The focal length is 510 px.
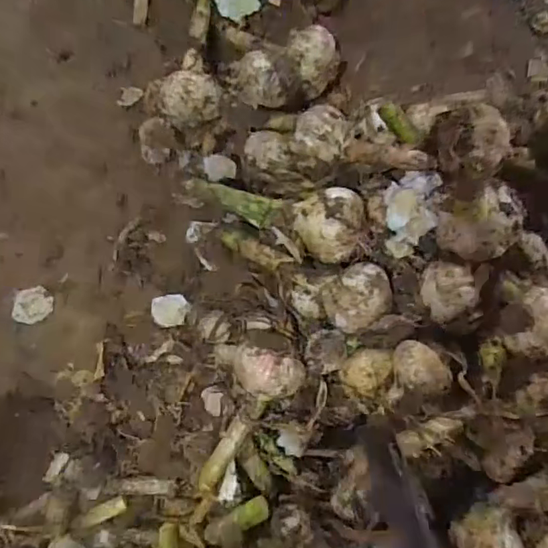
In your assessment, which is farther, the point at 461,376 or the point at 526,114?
the point at 526,114

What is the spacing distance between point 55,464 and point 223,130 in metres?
0.339

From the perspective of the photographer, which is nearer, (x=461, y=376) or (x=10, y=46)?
(x=461, y=376)

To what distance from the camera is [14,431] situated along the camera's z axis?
47.4 cm

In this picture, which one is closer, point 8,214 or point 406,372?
point 406,372

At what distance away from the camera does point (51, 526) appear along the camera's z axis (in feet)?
1.482

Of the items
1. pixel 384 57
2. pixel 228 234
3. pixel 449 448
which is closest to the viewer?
pixel 449 448

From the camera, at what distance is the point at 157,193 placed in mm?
488

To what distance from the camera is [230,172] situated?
18.57 inches

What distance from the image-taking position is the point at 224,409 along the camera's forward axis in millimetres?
452

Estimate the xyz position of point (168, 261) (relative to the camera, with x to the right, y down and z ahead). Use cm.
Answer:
(-9.9, -1.2, 48.2)

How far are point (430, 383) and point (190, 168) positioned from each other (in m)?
0.291

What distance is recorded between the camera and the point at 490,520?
1.183 ft

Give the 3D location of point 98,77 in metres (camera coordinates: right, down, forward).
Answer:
(-0.172, -0.192, 0.500)

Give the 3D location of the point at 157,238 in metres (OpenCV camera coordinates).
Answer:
(-0.111, -0.034, 0.485)

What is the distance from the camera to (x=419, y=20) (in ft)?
1.605

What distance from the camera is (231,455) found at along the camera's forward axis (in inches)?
16.62

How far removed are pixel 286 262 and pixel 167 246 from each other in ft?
0.433

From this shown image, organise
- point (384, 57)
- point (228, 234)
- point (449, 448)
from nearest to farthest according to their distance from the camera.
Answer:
point (449, 448)
point (228, 234)
point (384, 57)

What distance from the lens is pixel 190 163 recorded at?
490 mm

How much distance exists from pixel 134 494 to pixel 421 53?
0.481m

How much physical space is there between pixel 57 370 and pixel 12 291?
3.43 inches

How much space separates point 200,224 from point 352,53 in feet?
0.723
